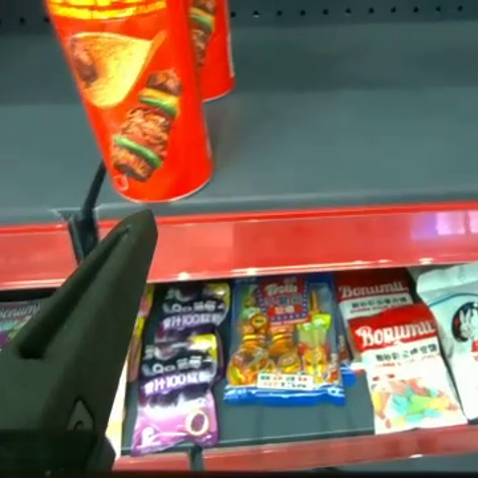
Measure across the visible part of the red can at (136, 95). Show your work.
Actual span ~ 6.0 cm
Edges: (84, 104), (199, 85)
Span in the image = sqrt((199 - 84)**2 + (104 - 85)**2) = 117 px
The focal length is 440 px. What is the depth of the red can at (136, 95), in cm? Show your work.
Distance = focal length * actual span / span in the image = 440 * 6.0 / 117 = 22.6 cm
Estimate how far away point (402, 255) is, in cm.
27.4
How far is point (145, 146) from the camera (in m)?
0.236
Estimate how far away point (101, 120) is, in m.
0.229
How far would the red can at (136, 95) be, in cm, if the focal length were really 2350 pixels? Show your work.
Distance = focal length * actual span / span in the image = 2350 * 6.0 / 117 = 120.5 cm
